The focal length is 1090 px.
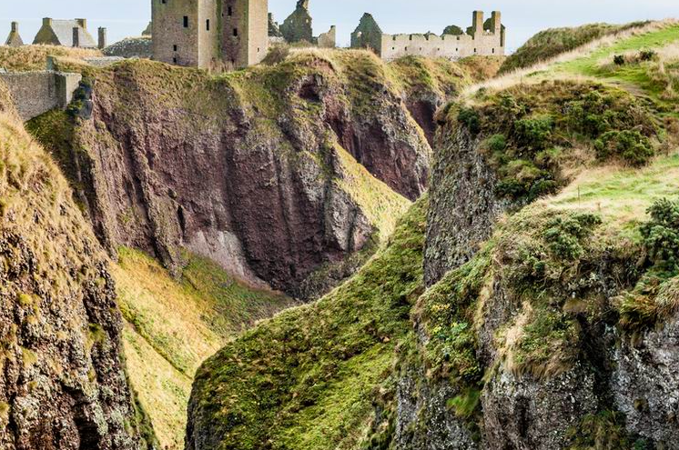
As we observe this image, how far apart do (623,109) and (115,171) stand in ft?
158

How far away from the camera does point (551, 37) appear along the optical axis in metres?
54.4

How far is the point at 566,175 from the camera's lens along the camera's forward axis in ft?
110

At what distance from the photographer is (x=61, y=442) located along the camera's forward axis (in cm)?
2603

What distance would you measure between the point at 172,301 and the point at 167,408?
18827mm

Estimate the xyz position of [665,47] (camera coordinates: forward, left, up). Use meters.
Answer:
(41.82, -12.40, 6.75)

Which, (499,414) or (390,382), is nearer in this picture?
(499,414)

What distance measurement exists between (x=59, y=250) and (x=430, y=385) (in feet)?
34.5

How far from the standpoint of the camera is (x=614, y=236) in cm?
2724

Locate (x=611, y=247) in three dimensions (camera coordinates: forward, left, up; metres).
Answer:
(26.90, -6.65, -0.56)

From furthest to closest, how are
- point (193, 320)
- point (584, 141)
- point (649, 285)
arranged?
point (193, 320)
point (584, 141)
point (649, 285)

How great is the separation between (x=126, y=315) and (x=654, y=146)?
39.1 m

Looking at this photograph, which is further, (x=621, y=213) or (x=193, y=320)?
(x=193, y=320)

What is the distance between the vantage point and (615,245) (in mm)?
26905

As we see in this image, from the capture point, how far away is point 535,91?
38.0 m

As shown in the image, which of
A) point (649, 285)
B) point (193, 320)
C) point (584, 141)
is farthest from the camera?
point (193, 320)

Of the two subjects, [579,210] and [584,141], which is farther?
[584,141]

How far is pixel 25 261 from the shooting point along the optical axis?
25781 mm

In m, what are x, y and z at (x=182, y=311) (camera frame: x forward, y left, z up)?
(74.03, 10.70, -5.90)

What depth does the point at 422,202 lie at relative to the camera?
5445cm

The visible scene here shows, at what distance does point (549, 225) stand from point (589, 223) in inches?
42.6

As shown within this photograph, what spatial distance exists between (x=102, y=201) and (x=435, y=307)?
1792 inches

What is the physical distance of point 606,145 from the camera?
34286mm
